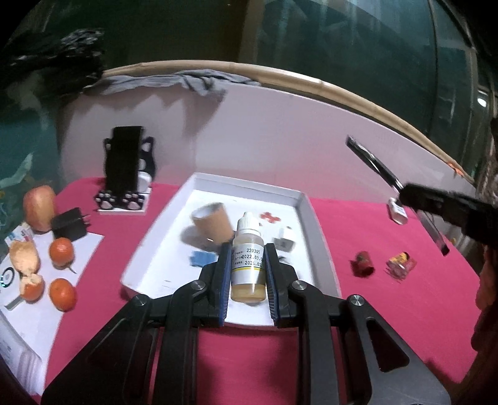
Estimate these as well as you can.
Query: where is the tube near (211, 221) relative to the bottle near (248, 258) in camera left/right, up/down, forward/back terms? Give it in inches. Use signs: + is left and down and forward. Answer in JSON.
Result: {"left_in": 1.9, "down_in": -0.3, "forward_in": 6.0}
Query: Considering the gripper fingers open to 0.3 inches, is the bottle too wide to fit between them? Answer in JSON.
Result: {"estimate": true}
